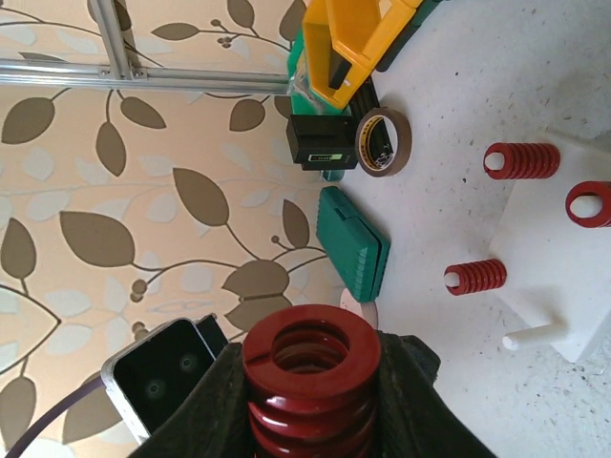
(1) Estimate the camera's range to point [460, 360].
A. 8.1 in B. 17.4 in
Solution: B
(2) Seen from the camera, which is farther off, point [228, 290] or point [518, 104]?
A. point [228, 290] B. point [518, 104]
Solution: A
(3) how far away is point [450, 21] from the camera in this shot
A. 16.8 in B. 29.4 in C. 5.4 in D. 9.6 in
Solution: A
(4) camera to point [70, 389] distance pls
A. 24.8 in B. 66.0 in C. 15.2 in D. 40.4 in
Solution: A
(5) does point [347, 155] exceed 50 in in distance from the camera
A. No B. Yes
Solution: A
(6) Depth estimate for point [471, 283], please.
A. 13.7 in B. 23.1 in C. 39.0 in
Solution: A
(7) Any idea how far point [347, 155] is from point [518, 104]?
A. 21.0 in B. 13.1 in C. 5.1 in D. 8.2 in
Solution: B
